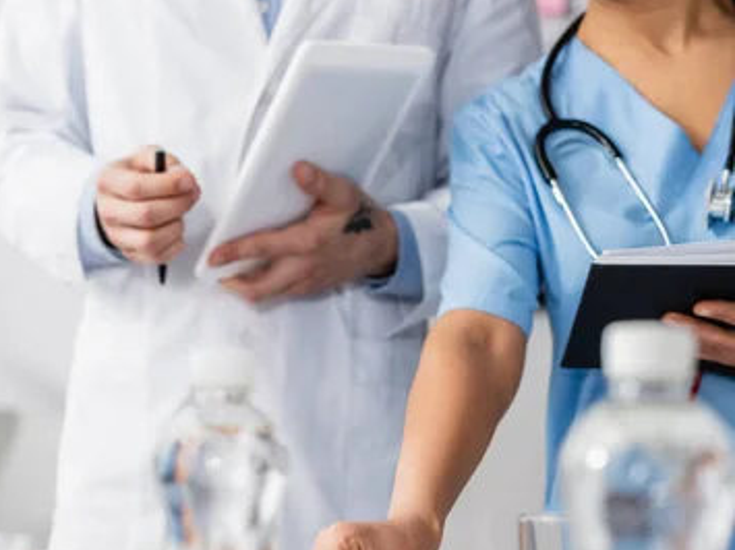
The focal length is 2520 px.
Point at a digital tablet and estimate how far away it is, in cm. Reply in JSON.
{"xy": [319, 133], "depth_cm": 207.1}
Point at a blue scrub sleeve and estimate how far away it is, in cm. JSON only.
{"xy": [491, 222], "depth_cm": 198.4}
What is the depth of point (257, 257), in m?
2.193
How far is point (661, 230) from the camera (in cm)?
196.1
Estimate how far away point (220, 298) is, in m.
2.295
